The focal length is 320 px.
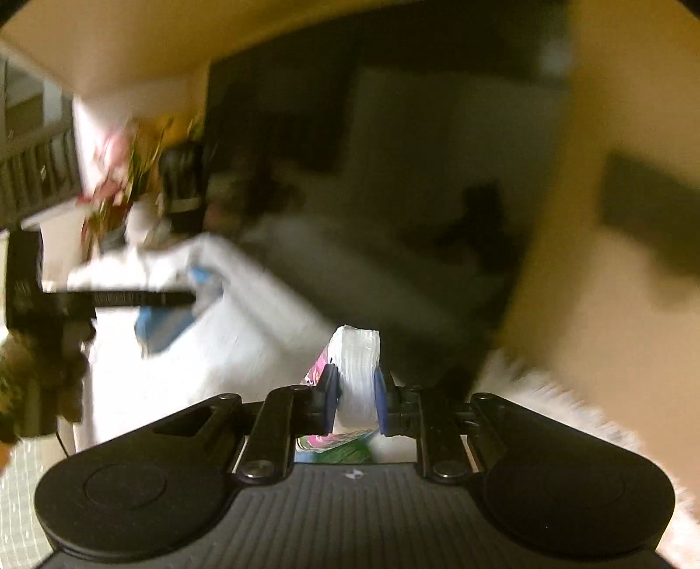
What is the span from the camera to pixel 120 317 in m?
0.50

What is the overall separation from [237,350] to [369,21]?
1.468 feet

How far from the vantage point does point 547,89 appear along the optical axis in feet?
0.53

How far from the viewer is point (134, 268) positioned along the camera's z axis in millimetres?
600

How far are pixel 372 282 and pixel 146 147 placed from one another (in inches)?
33.89

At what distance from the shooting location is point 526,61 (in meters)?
0.16

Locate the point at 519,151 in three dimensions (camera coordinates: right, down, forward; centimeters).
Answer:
(11.9, -10.4, 19.6)

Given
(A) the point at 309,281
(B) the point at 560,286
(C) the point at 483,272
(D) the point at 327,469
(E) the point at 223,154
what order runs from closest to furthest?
(D) the point at 327,469 → (C) the point at 483,272 → (B) the point at 560,286 → (A) the point at 309,281 → (E) the point at 223,154

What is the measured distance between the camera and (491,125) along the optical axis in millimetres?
204

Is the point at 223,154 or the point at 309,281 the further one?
the point at 223,154

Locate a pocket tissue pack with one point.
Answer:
[356,371]

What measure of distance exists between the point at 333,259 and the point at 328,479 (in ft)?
1.14

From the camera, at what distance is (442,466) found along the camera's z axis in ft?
0.18

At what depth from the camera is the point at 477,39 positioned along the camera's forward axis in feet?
0.59

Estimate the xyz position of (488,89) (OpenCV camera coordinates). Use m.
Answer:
(0.101, -0.156, 0.193)

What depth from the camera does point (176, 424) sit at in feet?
0.23

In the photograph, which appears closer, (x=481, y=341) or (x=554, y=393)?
(x=481, y=341)

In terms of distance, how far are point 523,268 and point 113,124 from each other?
1180 mm
